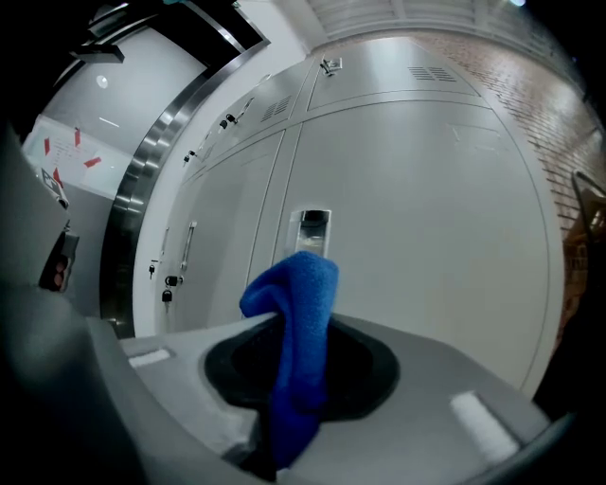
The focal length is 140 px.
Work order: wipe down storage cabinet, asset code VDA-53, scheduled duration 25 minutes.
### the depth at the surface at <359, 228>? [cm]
11.6 cm.

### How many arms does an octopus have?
An octopus has eight arms.

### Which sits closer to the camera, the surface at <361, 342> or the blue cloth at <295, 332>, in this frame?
The surface at <361, 342>.

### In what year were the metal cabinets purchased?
The year of purchase cannot be determined from the photo.

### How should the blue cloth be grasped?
Pinch a fold firmly.

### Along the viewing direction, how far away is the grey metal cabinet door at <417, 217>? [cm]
9.5 cm.

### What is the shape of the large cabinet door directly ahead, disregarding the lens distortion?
Rectangular.

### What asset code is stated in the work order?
The asset code stated in the work order is VDA-53.

